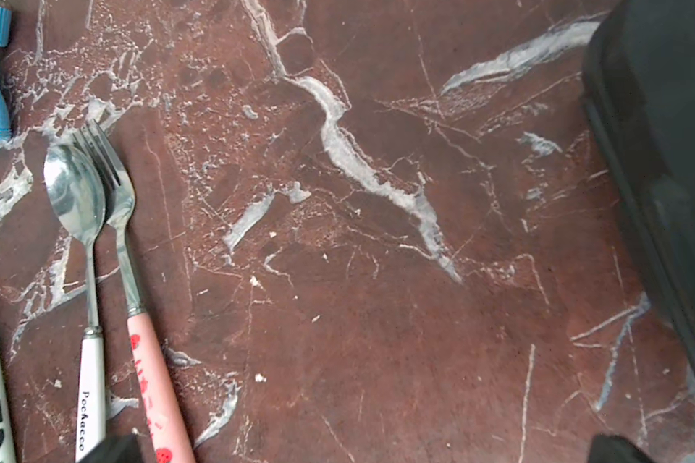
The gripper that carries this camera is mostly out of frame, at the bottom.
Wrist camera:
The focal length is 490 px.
Left of the end effector or right of it, where's the fork at (176, 459)? left
What's the remaining forward stroke to the fork at (176, 459) in centimetres? Leave out the unit. 8.0
